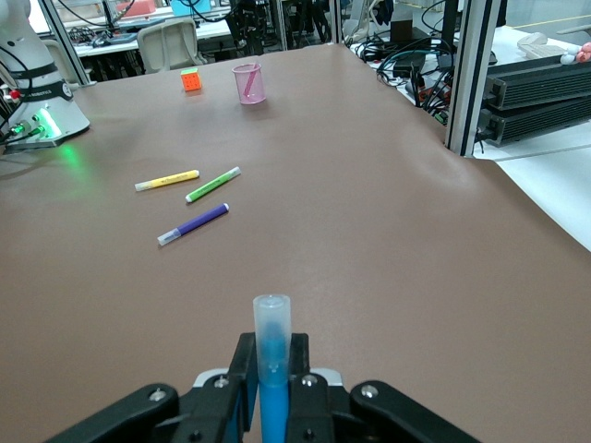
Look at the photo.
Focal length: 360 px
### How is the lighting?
The scene is brightly and fairly evenly lit.

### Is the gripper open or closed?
Closed

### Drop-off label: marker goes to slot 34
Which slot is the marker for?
Slot 34

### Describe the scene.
A robot gripper holds a blue marker over a brown table. Three more markers lie on the table, with a pink cup and a small orange cube further back. Behind them are a white robot arm, a chair, cables and black electronic equipment.

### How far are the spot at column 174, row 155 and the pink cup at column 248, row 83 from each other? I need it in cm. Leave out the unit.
36

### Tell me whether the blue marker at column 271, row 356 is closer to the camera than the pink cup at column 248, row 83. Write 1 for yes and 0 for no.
1

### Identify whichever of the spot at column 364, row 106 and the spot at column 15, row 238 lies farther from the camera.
spot at column 364, row 106

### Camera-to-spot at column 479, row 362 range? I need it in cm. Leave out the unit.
36

